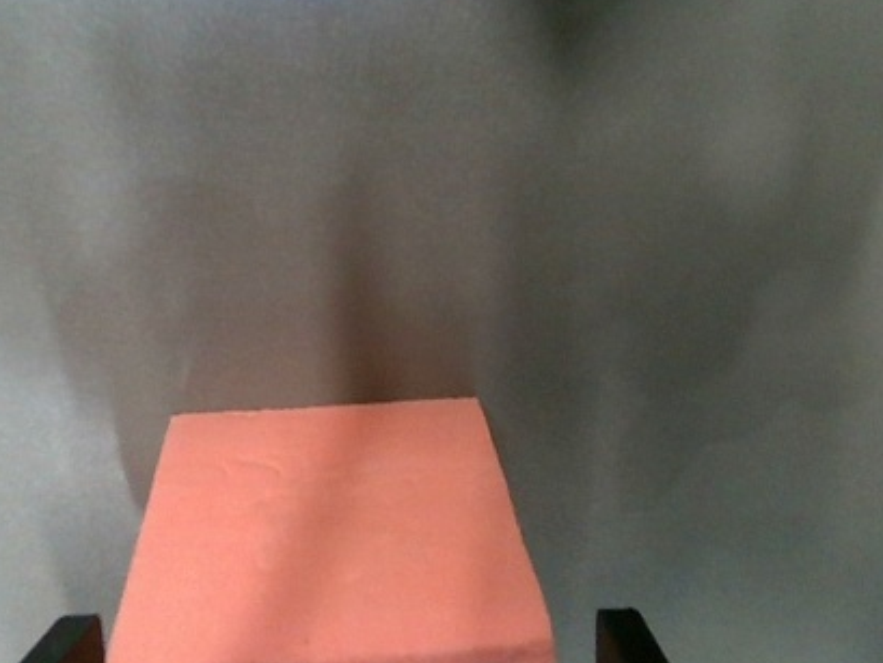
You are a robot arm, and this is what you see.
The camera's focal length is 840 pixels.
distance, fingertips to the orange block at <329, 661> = 6cm
